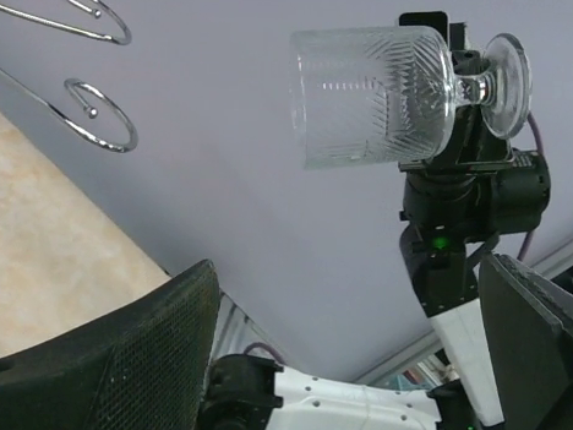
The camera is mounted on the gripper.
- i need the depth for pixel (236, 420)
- 53.6cm.
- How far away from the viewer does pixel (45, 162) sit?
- 76.8cm.
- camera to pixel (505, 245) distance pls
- 76.4cm.
